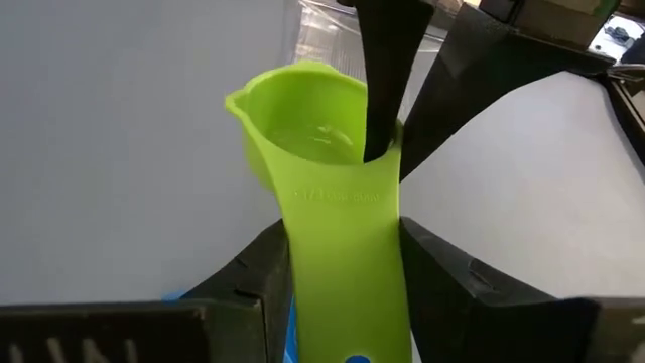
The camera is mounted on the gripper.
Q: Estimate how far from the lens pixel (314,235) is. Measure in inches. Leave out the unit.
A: 3.7
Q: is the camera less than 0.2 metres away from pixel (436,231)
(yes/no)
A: no
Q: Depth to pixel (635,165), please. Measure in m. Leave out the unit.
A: 0.374
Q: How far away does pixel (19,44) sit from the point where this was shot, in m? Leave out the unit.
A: 0.272
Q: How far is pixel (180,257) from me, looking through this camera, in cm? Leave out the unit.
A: 20.3
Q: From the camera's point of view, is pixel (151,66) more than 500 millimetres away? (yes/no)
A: no
